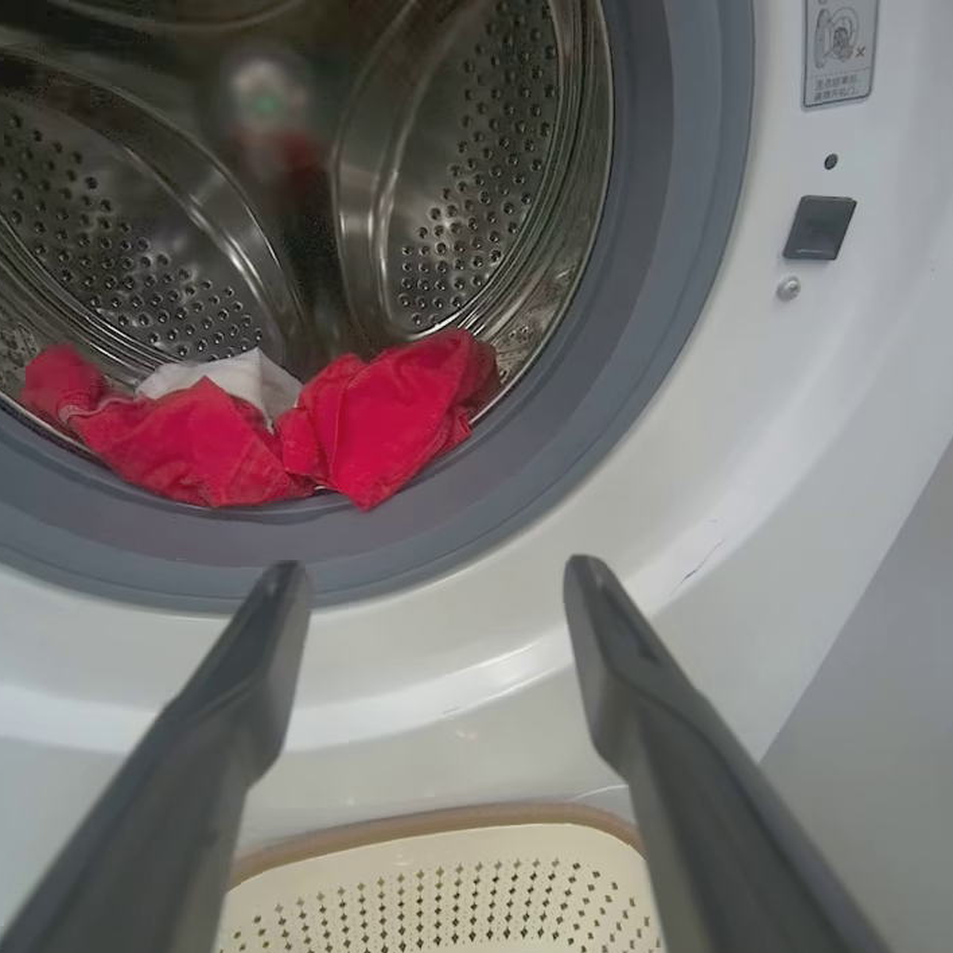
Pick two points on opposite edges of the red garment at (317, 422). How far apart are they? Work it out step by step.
Actual span ≈ 19.2 cm
Endpoints: (73, 432), (471, 416)
Span in the image = √((471 − 73)² + (432 − 416)²) = 398 px
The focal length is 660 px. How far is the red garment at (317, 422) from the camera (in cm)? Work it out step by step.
Depth = focal length × actual span ÷ span in the image = 660 × 19.2 ÷ 398 = 31.8 cm
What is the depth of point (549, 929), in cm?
45.2
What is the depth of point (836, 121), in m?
0.21
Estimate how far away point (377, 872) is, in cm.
40.4
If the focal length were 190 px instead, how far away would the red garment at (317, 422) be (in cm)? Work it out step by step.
Depth = focal length × actual span ÷ span in the image = 190 × 19.2 ÷ 398 = 9.2 cm
